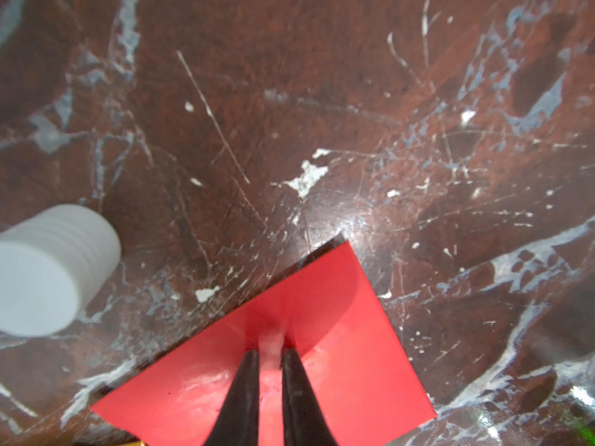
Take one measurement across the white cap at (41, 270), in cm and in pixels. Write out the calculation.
Actual span ≈ 2.4 cm
Edges: (17, 225), (69, 323)
Apparent span = √((69 - 17)² + (323 - 225)²) = 111 px
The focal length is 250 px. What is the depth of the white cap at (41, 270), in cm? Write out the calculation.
Distance from the camera = focal length · actual span / apparent span = 250 · 2.4 / 111 = 5.4 cm
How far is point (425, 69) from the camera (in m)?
0.07
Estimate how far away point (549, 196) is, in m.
0.09
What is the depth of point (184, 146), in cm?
6.9
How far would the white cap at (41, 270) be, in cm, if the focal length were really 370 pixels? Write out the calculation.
Distance from the camera = focal length · actual span / apparent span = 370 · 2.4 / 111 = 8.0 cm
